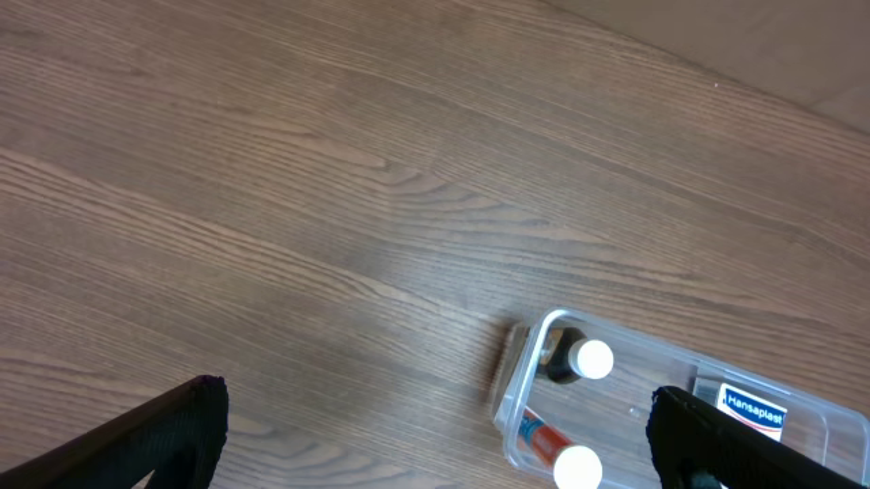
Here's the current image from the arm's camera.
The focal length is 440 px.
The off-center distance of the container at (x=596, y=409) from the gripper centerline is 6.5 inches right.
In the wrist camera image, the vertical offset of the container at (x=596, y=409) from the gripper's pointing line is 11.1 inches down.
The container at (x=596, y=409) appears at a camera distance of 18.0 inches.
